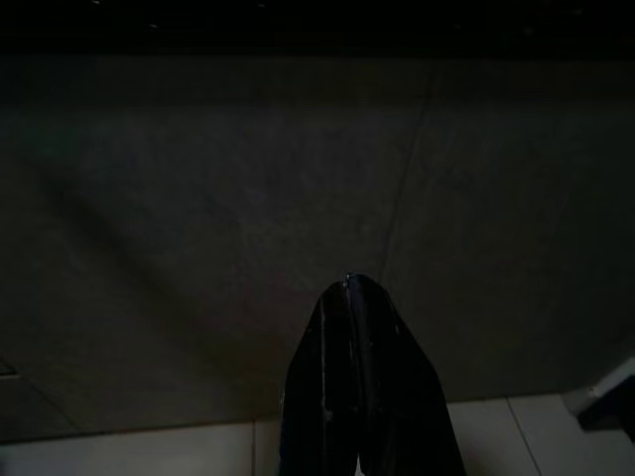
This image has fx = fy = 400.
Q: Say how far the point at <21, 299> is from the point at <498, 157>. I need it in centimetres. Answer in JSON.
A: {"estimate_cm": 50.9}
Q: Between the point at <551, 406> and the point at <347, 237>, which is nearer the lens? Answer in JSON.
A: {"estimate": "point at <347, 237>"}
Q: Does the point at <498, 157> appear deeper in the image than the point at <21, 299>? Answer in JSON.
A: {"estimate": false}
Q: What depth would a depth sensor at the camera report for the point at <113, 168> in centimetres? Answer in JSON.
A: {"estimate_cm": 33.0}
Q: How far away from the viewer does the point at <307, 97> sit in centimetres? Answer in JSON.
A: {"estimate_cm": 30.6}
